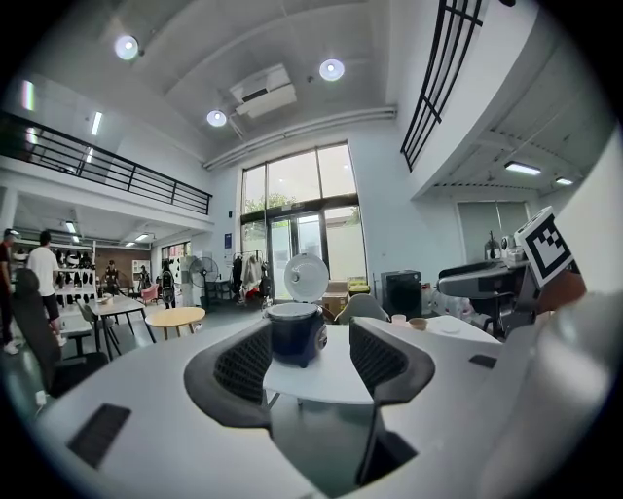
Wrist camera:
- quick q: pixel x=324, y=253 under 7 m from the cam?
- Yes.
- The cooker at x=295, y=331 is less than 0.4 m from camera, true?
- No.
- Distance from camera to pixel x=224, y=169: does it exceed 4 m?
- Yes.
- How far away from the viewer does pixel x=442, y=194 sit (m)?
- 3.16 m.
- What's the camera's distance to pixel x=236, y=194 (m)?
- 5.17 m.
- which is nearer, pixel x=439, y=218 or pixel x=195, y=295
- Pixel x=439, y=218.
